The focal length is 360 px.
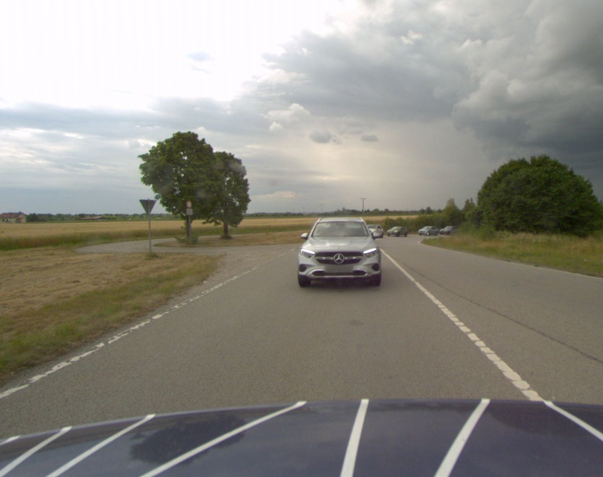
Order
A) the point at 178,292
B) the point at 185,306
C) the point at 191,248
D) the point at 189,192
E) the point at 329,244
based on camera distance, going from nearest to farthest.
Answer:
the point at 185,306
the point at 329,244
the point at 178,292
the point at 191,248
the point at 189,192

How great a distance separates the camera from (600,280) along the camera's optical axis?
844 cm

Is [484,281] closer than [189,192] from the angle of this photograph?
Yes

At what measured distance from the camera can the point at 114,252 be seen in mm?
24554

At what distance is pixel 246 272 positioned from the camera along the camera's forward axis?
1258cm

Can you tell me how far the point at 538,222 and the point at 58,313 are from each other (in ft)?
95.8

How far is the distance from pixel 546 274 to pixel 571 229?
20248 mm

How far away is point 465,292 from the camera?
762 centimetres

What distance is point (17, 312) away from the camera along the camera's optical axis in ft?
27.3

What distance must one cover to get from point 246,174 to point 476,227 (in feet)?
80.9

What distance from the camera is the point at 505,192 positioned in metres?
27.6

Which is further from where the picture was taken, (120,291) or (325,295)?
(120,291)

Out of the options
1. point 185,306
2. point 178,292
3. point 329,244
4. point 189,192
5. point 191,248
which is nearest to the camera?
point 185,306

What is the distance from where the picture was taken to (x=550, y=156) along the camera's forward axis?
112ft

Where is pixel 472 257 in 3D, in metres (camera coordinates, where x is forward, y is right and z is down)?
(15.81, 8.17, 0.93)

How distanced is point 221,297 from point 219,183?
21.2 meters

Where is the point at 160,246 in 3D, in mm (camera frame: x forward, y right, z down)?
(28337, -9850, 525)

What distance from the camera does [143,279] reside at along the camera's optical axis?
12.0 meters

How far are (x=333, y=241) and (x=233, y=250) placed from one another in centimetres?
1432

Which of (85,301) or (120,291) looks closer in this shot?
(85,301)

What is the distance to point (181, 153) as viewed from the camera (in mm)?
29833

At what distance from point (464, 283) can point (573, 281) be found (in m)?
2.96

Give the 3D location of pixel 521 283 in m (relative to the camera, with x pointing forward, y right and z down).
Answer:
(8.35, 5.67, 1.18)
